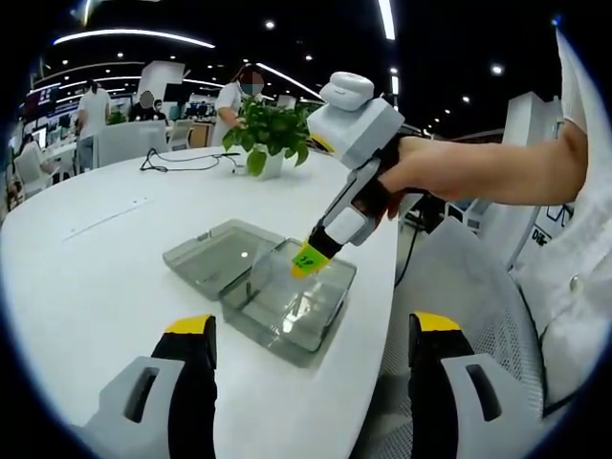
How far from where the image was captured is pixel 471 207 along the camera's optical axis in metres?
1.72

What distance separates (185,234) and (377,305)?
0.36m

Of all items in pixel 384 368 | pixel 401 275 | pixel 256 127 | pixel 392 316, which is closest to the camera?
pixel 384 368

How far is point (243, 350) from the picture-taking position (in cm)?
18.0

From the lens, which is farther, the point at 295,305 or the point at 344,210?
the point at 295,305

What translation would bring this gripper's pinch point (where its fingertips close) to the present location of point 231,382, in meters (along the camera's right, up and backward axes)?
(-0.080, -0.092, -0.027)

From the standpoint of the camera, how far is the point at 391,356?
8.51 inches

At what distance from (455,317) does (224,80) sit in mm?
6016

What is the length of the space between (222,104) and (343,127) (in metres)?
1.51

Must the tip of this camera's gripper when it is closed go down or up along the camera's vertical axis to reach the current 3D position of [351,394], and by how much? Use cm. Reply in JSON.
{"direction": "down", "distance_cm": 11.6}

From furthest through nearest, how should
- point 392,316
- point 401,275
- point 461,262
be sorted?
point 401,275 > point 392,316 > point 461,262

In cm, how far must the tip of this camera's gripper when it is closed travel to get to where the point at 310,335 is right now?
12.4

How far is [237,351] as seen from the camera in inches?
6.94

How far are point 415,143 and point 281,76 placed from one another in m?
5.61

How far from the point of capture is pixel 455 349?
0.195 ft

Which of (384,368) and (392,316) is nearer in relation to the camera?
(384,368)

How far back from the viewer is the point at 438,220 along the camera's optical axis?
2367mm

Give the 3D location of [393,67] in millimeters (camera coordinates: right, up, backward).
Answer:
(1697, 3282, -2865)

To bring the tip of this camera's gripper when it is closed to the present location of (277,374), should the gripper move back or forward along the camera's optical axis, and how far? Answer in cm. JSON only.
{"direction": "forward", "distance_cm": 5.0}

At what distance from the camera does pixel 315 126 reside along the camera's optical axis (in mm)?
157

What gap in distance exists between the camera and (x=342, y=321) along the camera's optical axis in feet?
0.82

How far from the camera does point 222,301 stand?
0.18 m

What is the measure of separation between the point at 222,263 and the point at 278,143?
1.704ft

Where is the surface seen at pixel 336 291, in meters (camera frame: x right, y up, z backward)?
(0.039, -0.096, -0.296)

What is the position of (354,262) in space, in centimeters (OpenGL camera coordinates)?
(8.5, -6.6, -38.1)

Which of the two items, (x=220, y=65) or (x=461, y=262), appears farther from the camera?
(x=220, y=65)

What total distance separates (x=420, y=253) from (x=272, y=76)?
5697 millimetres
